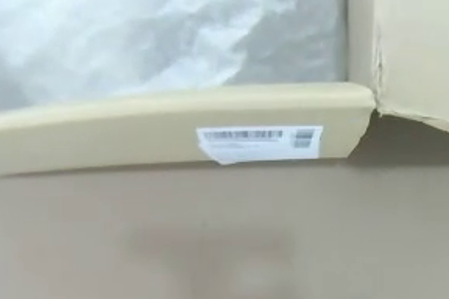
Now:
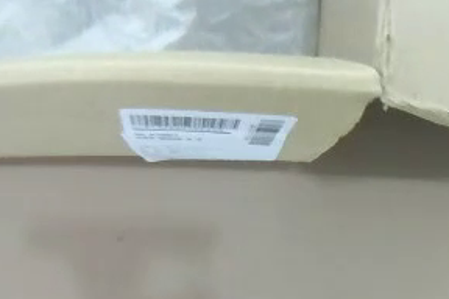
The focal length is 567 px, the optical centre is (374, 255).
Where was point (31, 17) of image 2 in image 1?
[123, 63]
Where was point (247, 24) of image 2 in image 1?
[286, 56]
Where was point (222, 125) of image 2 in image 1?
[270, 135]
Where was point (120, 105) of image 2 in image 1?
[195, 126]
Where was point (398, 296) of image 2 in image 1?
[430, 264]
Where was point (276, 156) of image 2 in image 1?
[318, 154]
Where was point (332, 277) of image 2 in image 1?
[375, 250]
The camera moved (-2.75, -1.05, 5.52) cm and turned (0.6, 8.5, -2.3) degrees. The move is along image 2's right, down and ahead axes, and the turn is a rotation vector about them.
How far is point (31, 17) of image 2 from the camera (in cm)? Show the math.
In image 1: (123, 63)
Lens distortion: too large to triangulate
Depth ~ 14.3 cm
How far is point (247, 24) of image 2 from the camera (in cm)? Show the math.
In image 1: (286, 56)
Lens distortion: too large to triangulate
Depth ~ 17.5 cm
